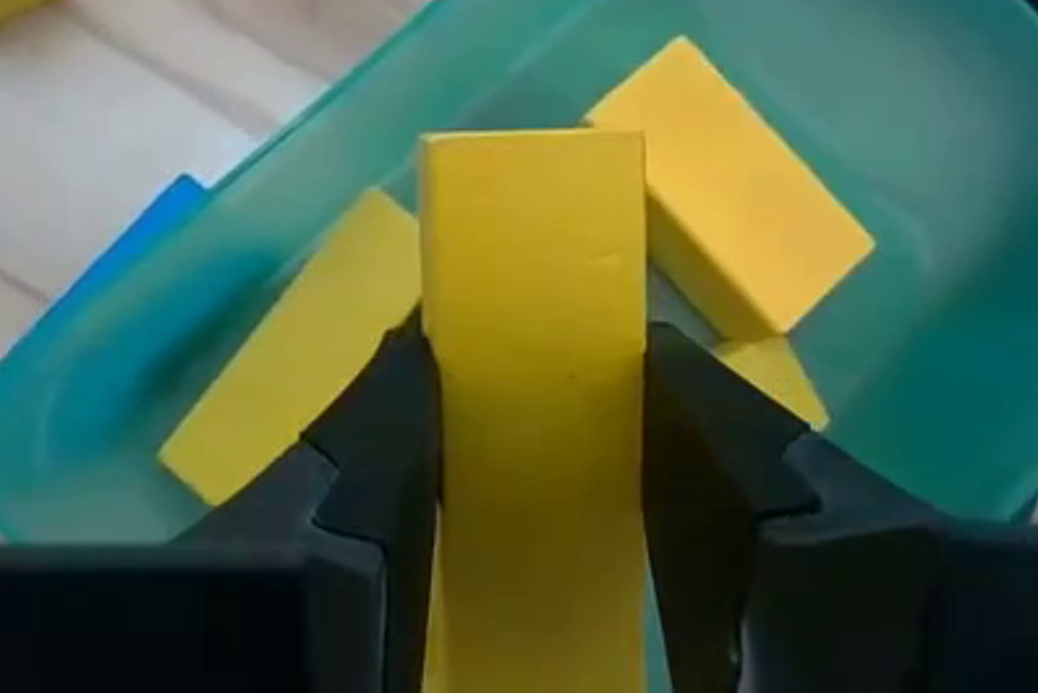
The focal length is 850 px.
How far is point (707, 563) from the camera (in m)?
0.067
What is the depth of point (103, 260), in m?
0.188
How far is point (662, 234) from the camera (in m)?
0.183
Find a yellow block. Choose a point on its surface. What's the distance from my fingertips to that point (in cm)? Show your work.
Where the fingertips would meet: pixel (508, 373), depth ≈ 10.9 cm
Yellow block: pixel (759, 239), depth ≈ 17.2 cm
Forward = object depth − fingertip depth = 17.2 − 10.9 = 6.3 cm
Right of the fingertips ≈ 5.7 cm
Down from the fingertips ≈ -1.6 cm
Total distance = √(forward² + right² + down²) = √(6.3² + 5.7² + (-1.6)²) = 8.6 cm
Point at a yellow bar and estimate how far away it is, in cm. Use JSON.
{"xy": [351, 291], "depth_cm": 18.4}
